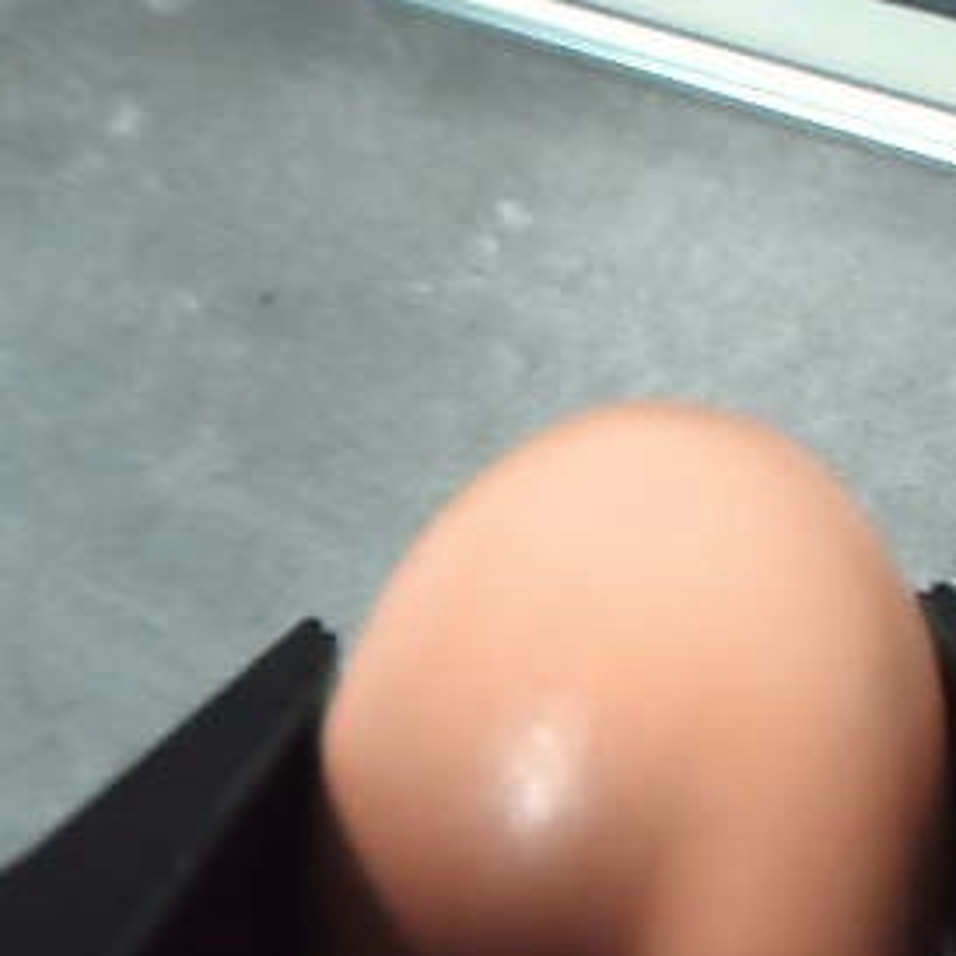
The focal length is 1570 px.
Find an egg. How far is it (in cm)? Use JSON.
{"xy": [639, 716], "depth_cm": 8.7}
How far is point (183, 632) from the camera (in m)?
0.38
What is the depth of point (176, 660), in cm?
37.3
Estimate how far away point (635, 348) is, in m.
0.39
